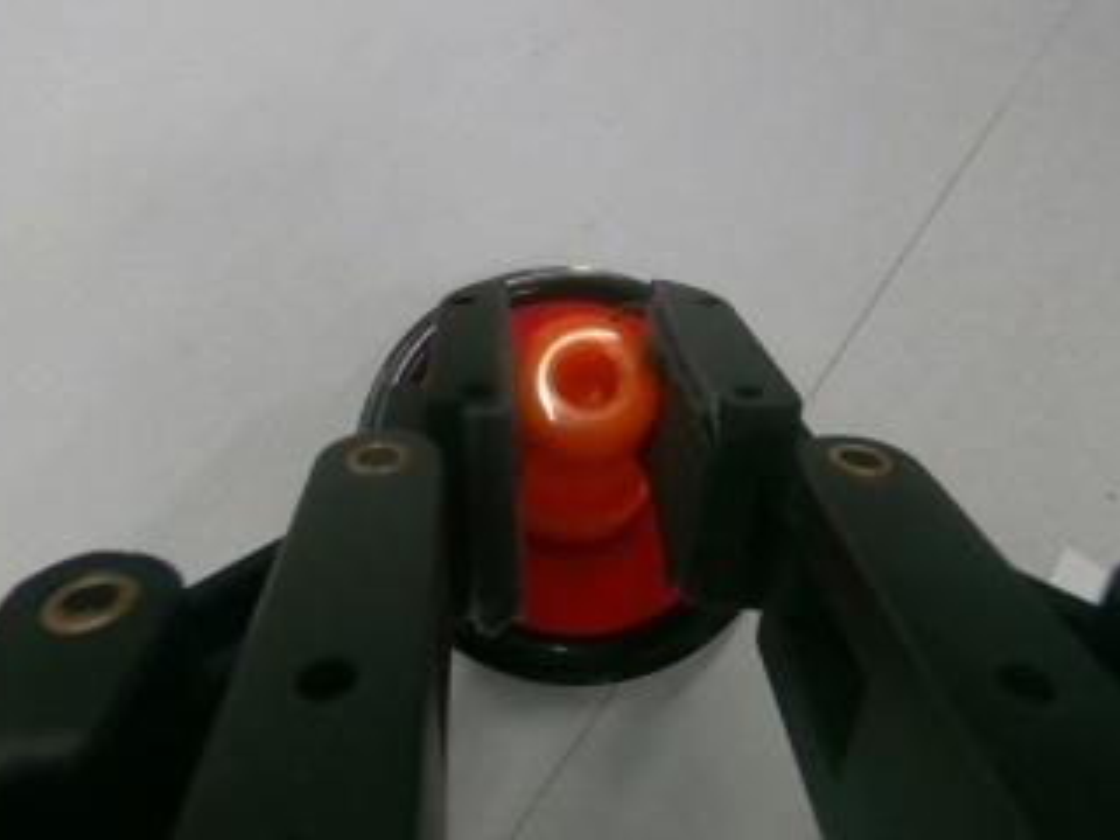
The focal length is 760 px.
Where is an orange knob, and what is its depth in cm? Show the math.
Location: (582, 376)
Endpoints: (586, 316), (586, 537)
Span in pixels = 537 − 316 = 221 px
Physical span ≈ 3.0 cm
Distance = focal length × physical span ÷ span in pixels = 760 × 3.0 ÷ 221 = 10.3 cm
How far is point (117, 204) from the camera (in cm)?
14.5
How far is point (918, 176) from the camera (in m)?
0.158
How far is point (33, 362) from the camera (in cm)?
13.3
